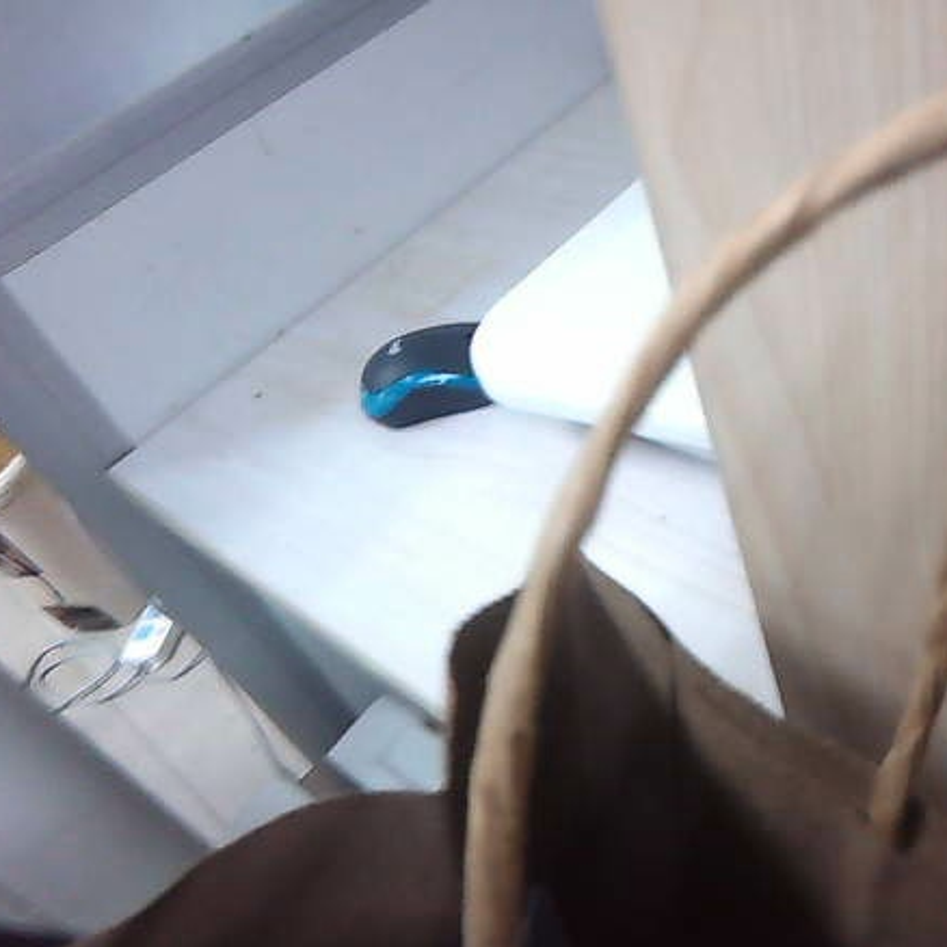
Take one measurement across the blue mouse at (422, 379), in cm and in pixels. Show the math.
True size: about 5.0 cm
Opposite edges: (410, 331), (432, 417)
Apparent size = sqrt((432 - 410)^2 + (417 - 331)^2) = 89 px
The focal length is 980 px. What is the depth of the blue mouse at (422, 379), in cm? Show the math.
Distance from the camera = focal length * true size / apparent size = 980 * 5.0 / 89 = 55.1 cm
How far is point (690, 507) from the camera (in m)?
0.447
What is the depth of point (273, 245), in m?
0.646
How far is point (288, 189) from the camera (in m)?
0.641
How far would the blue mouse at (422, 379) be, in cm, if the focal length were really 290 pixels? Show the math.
Distance from the camera = focal length * true size / apparent size = 290 * 5.0 / 89 = 16.3 cm
